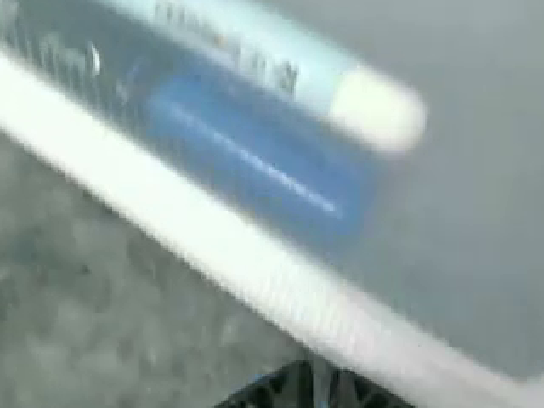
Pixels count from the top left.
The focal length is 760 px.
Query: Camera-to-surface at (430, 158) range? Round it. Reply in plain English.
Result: From the viewpoint of this photo, the surface at (430, 158) is 15 centimetres away.
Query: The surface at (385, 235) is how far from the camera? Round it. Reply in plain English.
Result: The distance between the lens and the surface at (385, 235) is 15 centimetres.
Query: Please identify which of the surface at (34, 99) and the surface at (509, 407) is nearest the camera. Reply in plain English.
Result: Comparing how far the surface at (34, 99) and the surface at (509, 407) are from the camera, the nearer is the surface at (509, 407).
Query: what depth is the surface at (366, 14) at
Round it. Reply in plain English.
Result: The camera is separated from the surface at (366, 14) by 16 centimetres.
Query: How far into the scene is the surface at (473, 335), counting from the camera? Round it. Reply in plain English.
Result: From the viewpoint of this photo, the surface at (473, 335) is 14 centimetres away.
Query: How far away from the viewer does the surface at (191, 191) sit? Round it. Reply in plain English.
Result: The surface at (191, 191) appears at a camera distance of 15 centimetres.
